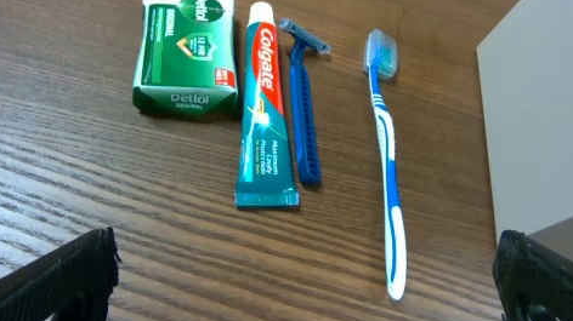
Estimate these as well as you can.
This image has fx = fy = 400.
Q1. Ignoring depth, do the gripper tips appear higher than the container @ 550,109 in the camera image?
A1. no

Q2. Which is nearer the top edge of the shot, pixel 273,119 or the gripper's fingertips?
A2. pixel 273,119

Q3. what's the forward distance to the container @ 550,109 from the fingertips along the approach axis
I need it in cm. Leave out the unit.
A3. 13.7

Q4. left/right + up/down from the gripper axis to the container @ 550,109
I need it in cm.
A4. 14.3 to the right, 2.9 down

